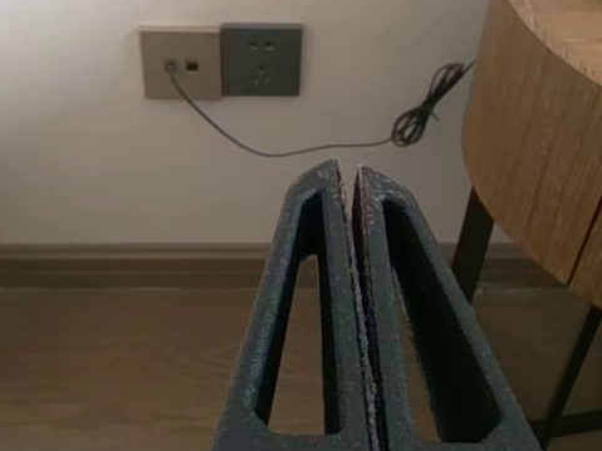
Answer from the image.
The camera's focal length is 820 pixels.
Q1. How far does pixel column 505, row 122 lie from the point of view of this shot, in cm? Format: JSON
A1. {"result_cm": 59.6}

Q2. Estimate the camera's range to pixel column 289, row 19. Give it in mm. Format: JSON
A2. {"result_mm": 887}

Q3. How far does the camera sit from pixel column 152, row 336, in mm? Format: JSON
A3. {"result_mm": 1087}

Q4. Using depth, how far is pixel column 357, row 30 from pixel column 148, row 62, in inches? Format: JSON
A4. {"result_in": 9.3}

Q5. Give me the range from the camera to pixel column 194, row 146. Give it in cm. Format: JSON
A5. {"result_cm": 101.0}

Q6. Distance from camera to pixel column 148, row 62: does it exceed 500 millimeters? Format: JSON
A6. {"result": true}

